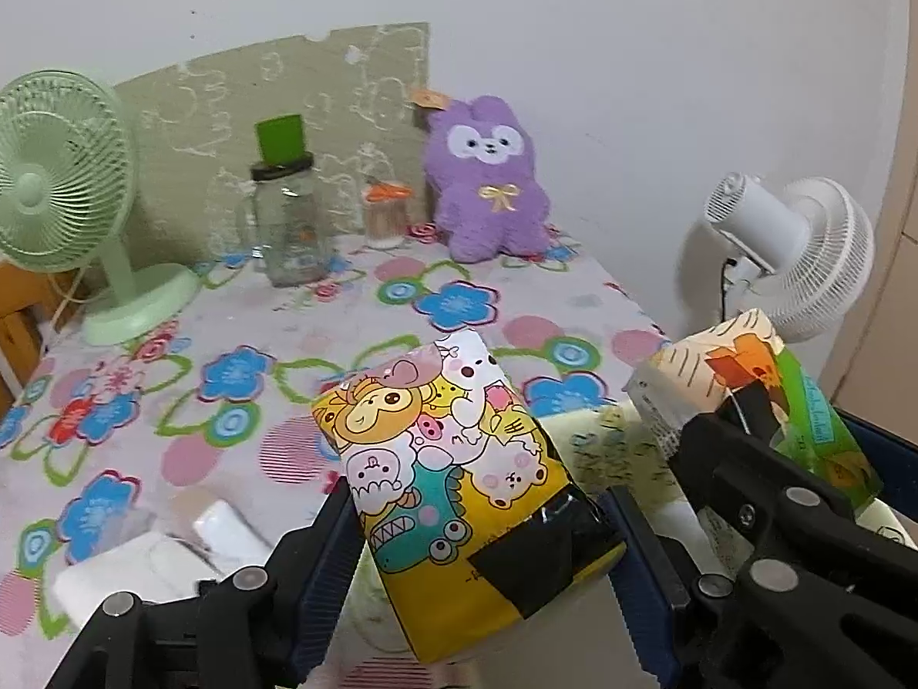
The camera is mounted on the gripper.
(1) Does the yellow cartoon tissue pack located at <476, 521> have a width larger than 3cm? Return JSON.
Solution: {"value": true}
